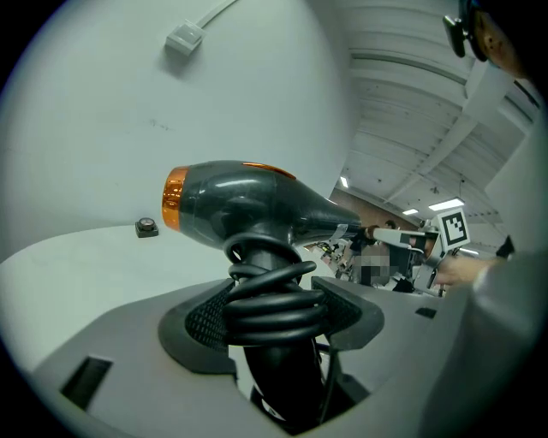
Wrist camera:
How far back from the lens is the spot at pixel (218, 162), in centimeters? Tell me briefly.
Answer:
The spot at pixel (218, 162) is at a depth of 10.7 cm.
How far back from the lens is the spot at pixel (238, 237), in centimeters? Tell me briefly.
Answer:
The spot at pixel (238, 237) is at a depth of 10.1 cm.
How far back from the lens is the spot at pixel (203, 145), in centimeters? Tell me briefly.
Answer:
The spot at pixel (203, 145) is at a depth of 36.7 cm.
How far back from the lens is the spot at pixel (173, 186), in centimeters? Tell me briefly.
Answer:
The spot at pixel (173, 186) is at a depth of 9.5 cm.
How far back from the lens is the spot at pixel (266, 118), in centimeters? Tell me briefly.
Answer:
The spot at pixel (266, 118) is at a depth of 48.6 cm.
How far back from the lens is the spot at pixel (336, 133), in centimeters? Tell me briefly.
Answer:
The spot at pixel (336, 133) is at a depth of 104.6 cm.
